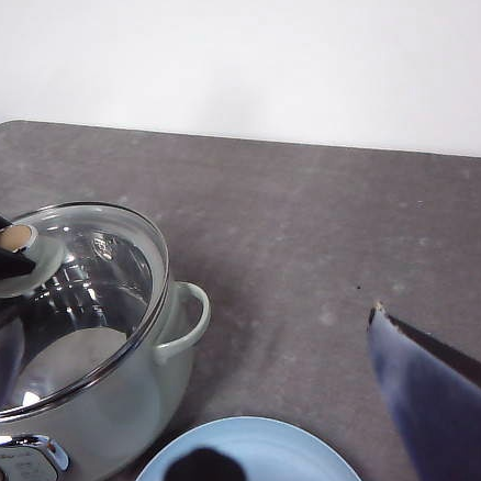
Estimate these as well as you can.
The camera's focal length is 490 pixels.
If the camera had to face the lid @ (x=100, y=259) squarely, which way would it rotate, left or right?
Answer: left
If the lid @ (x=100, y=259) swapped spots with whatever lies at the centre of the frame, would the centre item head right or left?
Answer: left
